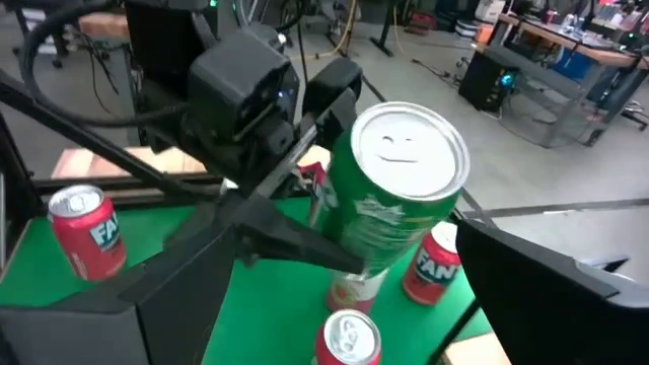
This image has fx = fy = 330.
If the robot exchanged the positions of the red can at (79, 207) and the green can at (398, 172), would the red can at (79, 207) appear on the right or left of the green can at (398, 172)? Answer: right
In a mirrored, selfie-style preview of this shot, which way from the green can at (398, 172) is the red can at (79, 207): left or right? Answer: right
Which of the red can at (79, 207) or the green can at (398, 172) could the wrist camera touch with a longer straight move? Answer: the red can
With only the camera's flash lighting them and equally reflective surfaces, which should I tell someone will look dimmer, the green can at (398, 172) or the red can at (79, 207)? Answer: the red can
